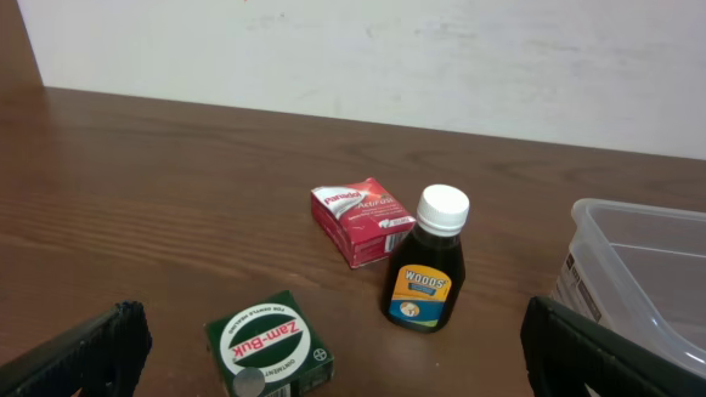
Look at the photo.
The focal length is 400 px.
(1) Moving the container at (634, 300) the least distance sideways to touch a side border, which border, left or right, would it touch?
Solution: right
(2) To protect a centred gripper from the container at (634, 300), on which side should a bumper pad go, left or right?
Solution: right
